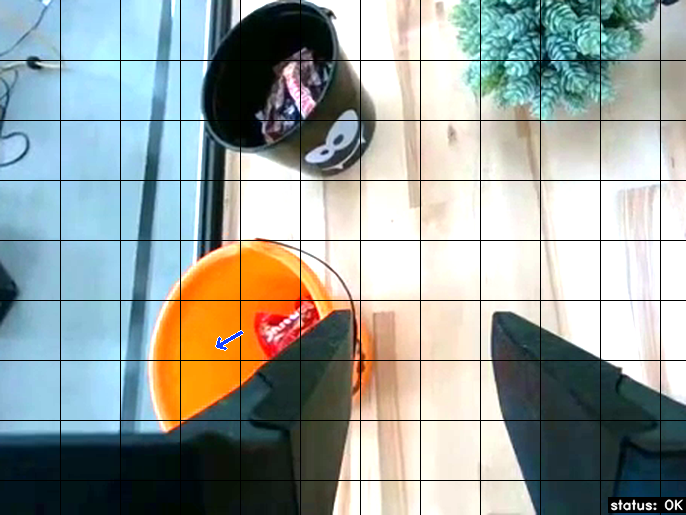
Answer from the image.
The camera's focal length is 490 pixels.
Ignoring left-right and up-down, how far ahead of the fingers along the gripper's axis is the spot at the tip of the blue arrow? About 27 cm
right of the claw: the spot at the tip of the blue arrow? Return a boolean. False
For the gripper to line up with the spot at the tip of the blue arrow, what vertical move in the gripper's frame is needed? Down 17 cm
